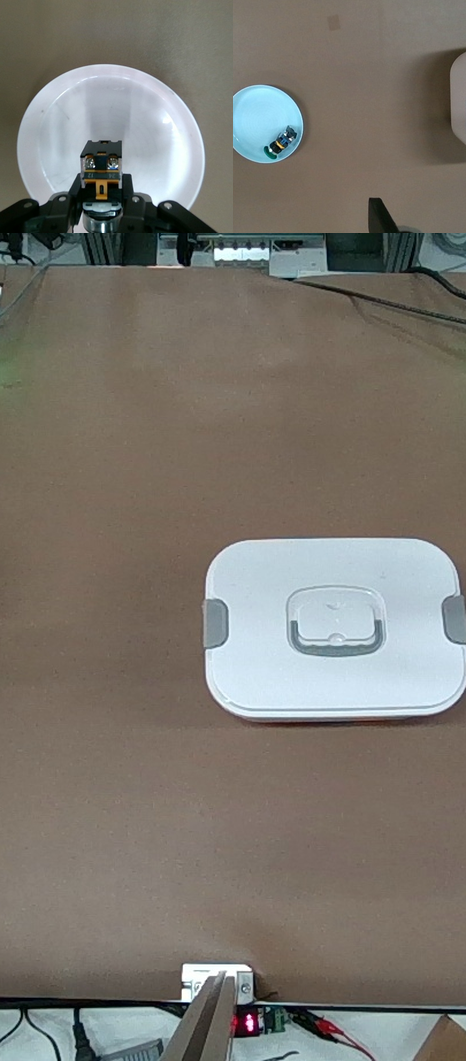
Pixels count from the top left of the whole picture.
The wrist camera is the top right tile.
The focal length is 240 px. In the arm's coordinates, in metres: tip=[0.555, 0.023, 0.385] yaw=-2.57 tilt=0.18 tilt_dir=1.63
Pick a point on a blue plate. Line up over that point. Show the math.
Blue plate: pixel (252, 115)
Spot straight below the gripper: (324, 96)
Gap right in the image: about -0.169 m
Gap up in the image: about -0.045 m
Image right, in the arm's axes = (cos(yaw), sin(yaw)) = (cos(-2.57), sin(-2.57)) = (-0.841, -0.541)
Image up, in the arm's axes = (-sin(yaw), cos(yaw)) = (0.541, -0.841)
Move = gap right * image right + gap up * image up = -0.169 * (-0.841, -0.541) + (-0.045) * (0.541, -0.841) = (0.118, 0.129) m
Target = tip + move = (0.555, 0.023) + (0.118, 0.129) = (0.673, 0.152) m
Distance to move = sqrt(0.118^2 + 0.129^2) = 0.175 m
Lined up already (within 0.02 m)? 0.175 >= 0.02, so no
